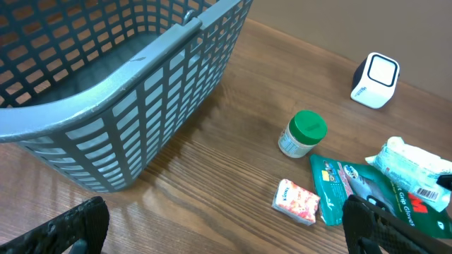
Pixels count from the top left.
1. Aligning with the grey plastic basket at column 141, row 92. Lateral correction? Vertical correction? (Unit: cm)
7.0 cm left and 1.5 cm up
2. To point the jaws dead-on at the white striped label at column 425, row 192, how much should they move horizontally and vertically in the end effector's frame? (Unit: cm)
33.2 cm right and 19.1 cm down
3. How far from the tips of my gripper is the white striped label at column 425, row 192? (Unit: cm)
roughly 44.3 cm
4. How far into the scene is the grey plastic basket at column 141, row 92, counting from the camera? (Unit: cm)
roughly 19.0 cm
